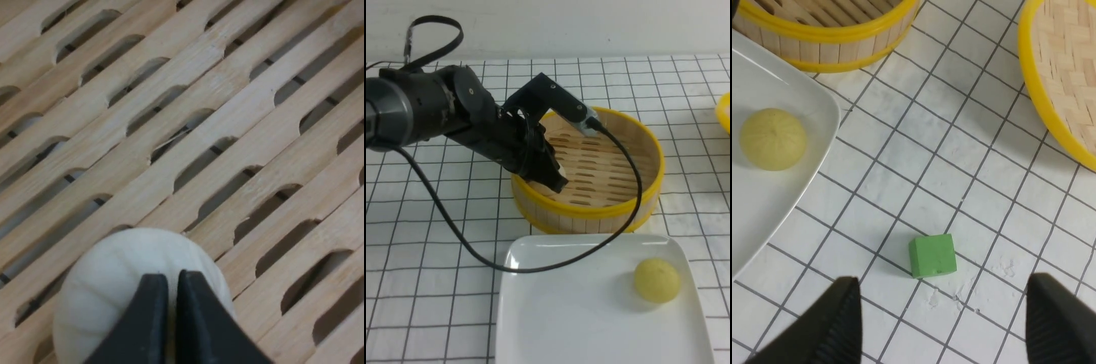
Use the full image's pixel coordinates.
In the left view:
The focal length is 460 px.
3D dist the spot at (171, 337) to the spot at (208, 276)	19 millimetres.
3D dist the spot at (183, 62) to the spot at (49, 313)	111 millimetres.
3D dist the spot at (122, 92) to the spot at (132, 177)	38 millimetres.
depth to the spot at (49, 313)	160 millimetres.
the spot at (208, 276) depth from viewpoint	120 millimetres.
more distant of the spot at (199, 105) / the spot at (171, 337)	The spot at (199, 105).
